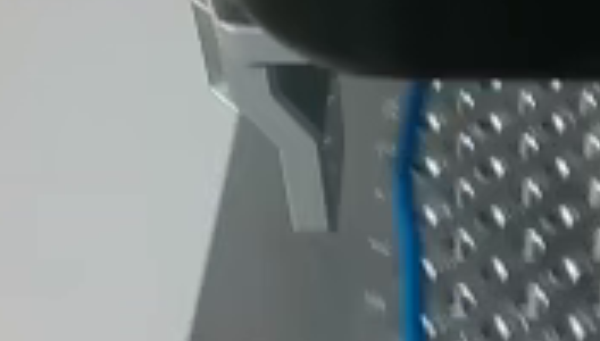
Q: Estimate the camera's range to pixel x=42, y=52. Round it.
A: 0.41m, roughly.
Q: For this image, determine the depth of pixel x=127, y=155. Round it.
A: Pixel x=127, y=155 sits about 0.36m away.
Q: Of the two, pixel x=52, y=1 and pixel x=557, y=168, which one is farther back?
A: Pixel x=52, y=1.
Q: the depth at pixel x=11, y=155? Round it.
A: Around 0.37m.
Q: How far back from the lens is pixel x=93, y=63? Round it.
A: Looks like 0.40m.
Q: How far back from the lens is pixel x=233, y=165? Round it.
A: Maybe 0.33m.
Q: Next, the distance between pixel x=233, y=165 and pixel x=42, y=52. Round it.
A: I get 0.12m.
